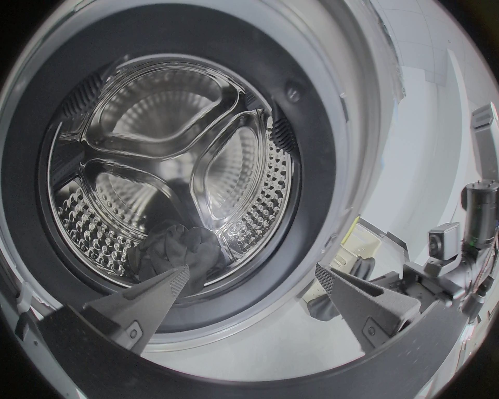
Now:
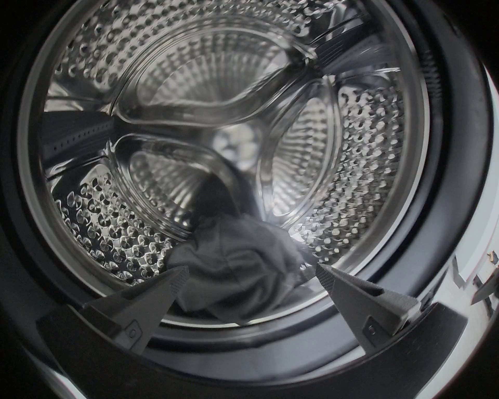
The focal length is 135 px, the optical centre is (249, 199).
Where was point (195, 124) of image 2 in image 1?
[144, 155]
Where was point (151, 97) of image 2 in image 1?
[112, 130]
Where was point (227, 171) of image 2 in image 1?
[168, 189]
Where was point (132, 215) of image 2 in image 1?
[99, 222]
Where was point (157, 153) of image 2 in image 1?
[117, 174]
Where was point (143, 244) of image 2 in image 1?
[109, 245]
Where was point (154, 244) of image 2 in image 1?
[118, 245]
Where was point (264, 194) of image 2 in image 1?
[201, 204]
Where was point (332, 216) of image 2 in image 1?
[255, 219]
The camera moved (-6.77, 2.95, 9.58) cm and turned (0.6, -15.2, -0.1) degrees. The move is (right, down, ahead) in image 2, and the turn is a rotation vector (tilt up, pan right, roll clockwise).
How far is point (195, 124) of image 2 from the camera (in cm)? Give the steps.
In image 1: (144, 155)
Lens distortion: too large to triangulate
Depth by eye ≈ 20.1 cm
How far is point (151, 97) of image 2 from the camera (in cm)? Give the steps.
In image 1: (112, 130)
Lens distortion: too large to triangulate
Depth by eye ≈ 17.3 cm
